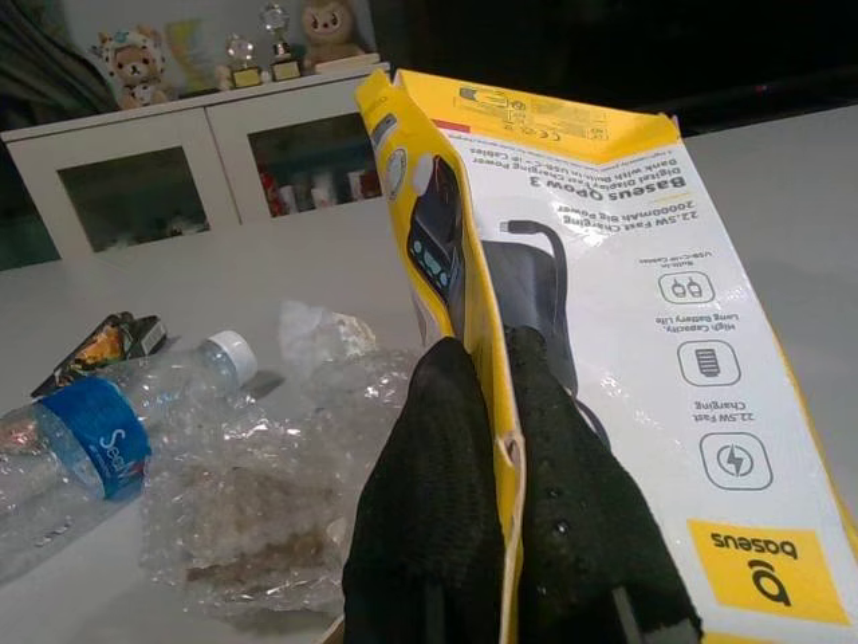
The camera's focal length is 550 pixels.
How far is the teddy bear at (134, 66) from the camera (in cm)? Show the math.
Physical span ≈ 12.6 cm
Edge pixels: (108, 72), (164, 61)
Span in pixels = √((164 - 108)² + (72 - 61)²) = 57 px
Distance = focal length × physical span / span in pixels = 550 × 12.6 / 57 = 121.6 cm
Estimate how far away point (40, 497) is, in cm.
24.3
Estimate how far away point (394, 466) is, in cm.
6.7
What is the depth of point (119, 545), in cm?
20.8
